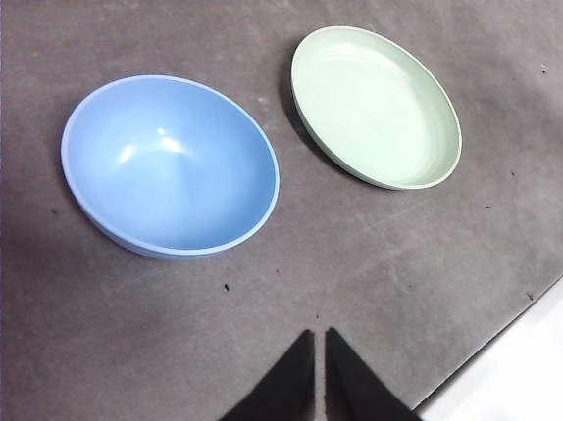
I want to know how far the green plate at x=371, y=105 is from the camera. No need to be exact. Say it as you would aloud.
forty-eight centimetres
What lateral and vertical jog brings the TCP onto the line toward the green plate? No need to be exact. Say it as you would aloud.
right: five centimetres; up: three centimetres
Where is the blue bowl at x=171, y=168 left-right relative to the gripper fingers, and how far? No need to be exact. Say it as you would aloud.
left: twelve centimetres
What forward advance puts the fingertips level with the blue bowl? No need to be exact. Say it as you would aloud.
twenty-three centimetres
